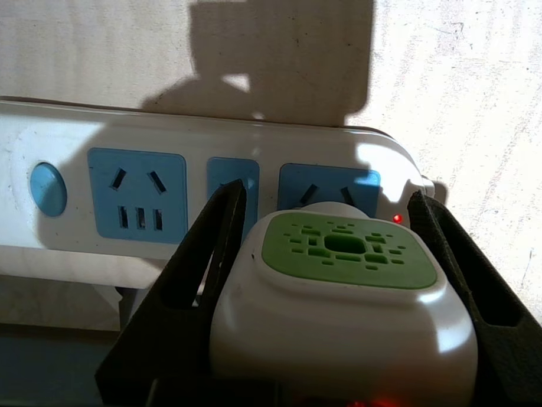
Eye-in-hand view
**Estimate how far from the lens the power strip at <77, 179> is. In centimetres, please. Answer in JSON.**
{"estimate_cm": 14.6}

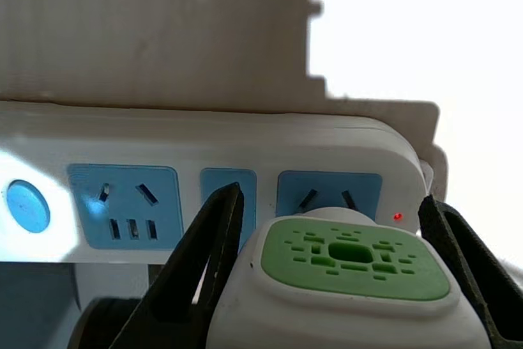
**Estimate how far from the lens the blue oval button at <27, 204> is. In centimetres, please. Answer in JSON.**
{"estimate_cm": 14.6}

